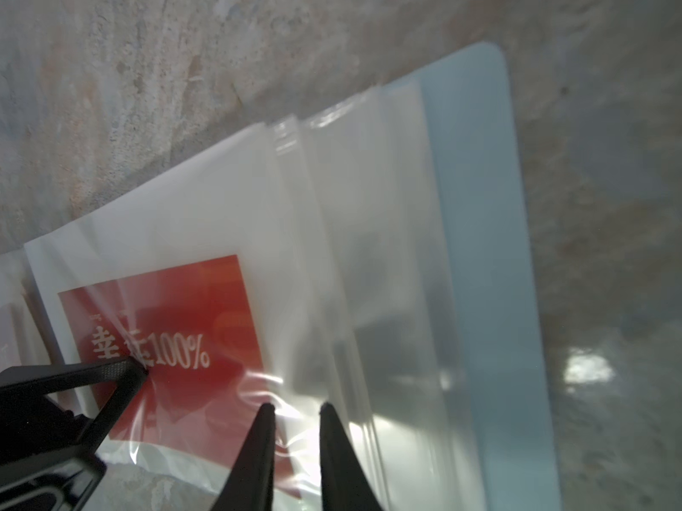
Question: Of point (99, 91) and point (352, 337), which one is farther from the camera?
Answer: Point (99, 91).

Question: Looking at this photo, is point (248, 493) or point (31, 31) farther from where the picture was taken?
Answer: Point (31, 31).

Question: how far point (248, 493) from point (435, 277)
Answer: About 0.07 meters.

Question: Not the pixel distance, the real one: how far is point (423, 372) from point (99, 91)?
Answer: About 0.19 meters.

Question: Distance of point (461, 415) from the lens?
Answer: About 0.10 meters.

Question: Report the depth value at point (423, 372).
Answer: About 0.10 meters.

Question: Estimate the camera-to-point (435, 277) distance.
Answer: About 0.09 meters.

